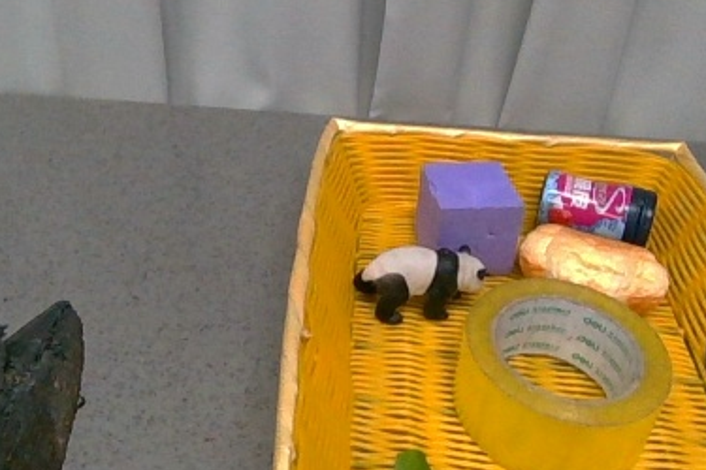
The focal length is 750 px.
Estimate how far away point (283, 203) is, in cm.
60.3
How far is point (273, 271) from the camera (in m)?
0.533
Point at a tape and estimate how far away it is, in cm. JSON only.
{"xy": [573, 442], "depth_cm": 37.1}
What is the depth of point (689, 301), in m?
0.503
